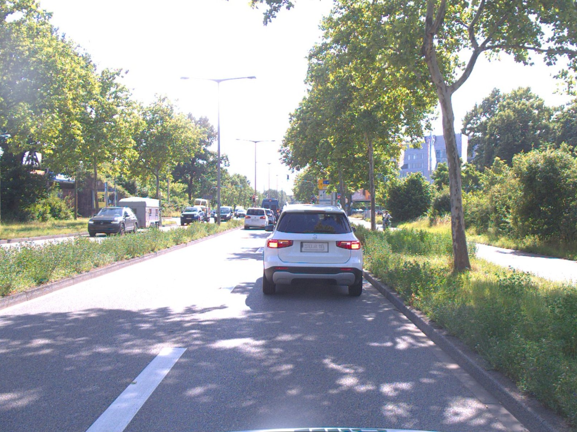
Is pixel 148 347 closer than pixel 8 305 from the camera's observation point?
Yes

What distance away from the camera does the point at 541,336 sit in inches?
252

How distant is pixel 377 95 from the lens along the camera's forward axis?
17.8 m

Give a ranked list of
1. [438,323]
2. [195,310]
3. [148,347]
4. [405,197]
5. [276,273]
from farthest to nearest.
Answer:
[405,197] > [276,273] > [195,310] > [438,323] > [148,347]

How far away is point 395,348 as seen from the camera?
21.6 ft

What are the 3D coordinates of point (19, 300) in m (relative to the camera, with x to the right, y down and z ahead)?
(-4.24, 1.27, 9.35)

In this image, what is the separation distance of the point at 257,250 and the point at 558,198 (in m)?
12.6

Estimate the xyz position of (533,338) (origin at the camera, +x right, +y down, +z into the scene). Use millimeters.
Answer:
(2730, 1304, 6409)

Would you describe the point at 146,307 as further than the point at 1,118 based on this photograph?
No

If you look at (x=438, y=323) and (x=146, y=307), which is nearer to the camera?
(x=438, y=323)

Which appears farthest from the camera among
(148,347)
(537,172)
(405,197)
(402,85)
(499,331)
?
(405,197)

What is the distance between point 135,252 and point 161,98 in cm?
4690

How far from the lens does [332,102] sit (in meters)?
26.6

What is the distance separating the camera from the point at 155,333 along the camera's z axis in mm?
7265

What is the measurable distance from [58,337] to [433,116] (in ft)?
85.7

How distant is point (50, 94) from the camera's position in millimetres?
28345

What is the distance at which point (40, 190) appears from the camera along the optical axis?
180 feet

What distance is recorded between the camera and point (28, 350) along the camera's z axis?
633 cm

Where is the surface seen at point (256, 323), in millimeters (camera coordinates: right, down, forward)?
(-428, 1398, 7965)

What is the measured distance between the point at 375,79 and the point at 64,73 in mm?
15970

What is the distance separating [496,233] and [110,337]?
1074 inches

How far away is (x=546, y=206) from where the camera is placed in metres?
23.4

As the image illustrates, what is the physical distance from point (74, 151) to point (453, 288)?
113ft
